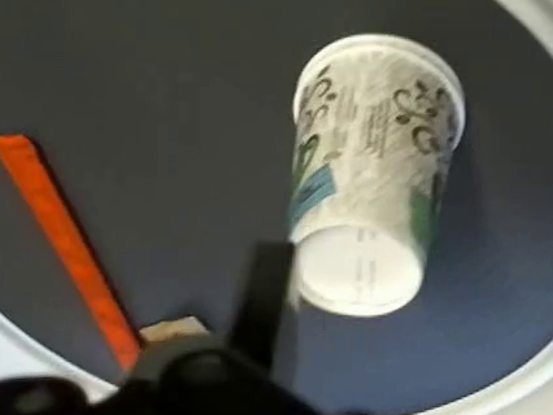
Input: Quick check: width of the paper cup seen at column 379, row 92?
Output: 7 cm.
